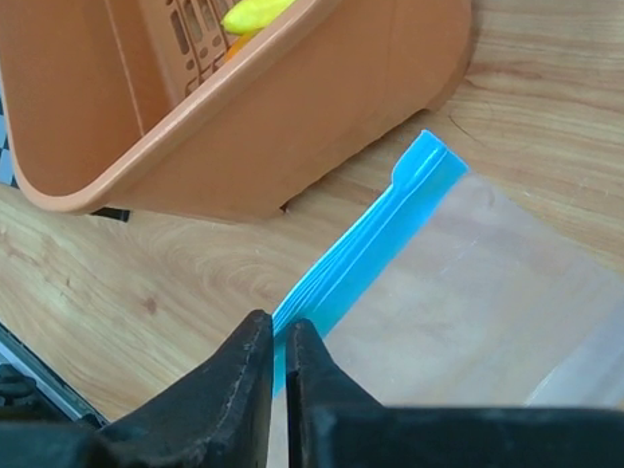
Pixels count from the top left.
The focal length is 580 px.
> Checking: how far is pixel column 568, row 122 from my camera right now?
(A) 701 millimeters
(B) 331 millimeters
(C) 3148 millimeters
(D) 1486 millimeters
B
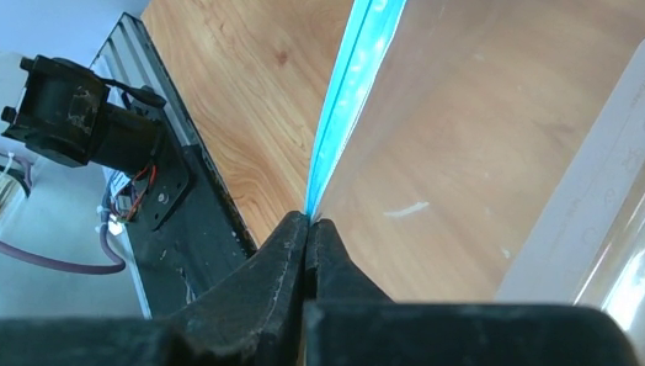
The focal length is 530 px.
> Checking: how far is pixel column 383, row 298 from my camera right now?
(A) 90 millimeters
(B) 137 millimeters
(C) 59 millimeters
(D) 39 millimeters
A
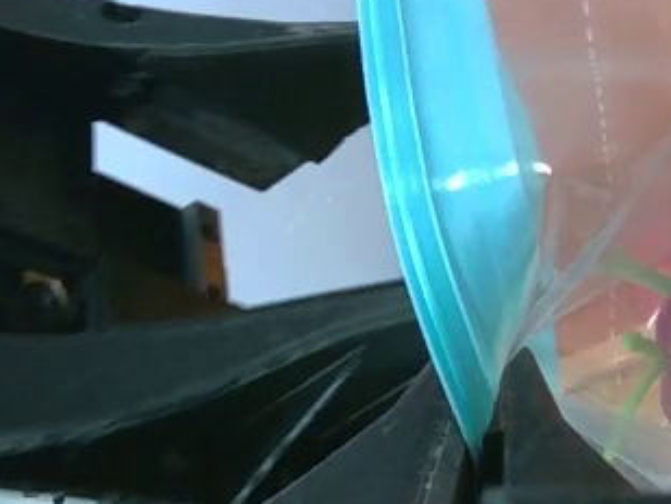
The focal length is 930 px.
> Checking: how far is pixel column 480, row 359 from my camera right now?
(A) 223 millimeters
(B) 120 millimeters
B
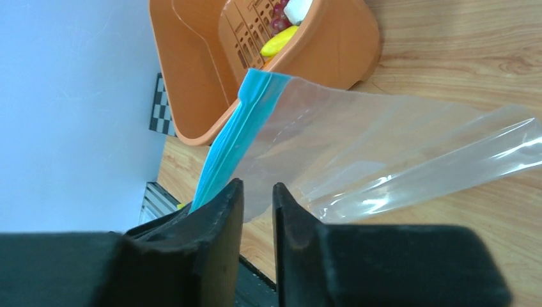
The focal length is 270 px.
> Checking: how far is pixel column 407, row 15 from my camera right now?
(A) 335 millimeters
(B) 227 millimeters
A
